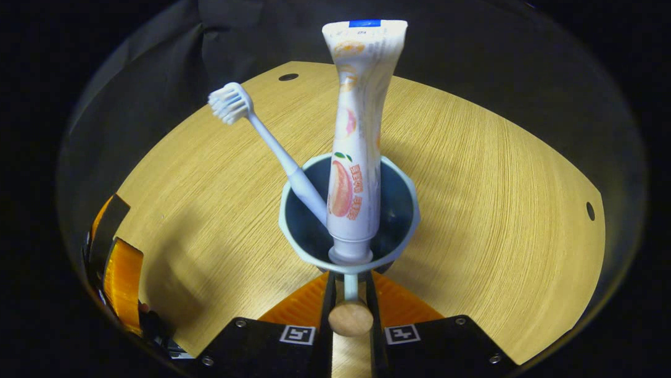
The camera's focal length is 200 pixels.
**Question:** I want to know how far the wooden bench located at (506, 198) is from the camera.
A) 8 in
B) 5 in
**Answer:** A

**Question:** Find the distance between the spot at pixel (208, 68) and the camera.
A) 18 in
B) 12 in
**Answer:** A

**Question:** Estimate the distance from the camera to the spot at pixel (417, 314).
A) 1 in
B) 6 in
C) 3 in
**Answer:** C

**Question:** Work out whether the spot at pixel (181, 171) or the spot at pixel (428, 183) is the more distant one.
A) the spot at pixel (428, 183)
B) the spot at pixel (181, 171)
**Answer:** B

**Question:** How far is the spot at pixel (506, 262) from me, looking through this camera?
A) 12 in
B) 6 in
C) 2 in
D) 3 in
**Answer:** B

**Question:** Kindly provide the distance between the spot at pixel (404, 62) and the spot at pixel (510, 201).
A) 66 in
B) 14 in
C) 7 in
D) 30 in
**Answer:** B

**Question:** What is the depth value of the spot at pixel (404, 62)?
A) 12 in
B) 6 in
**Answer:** A

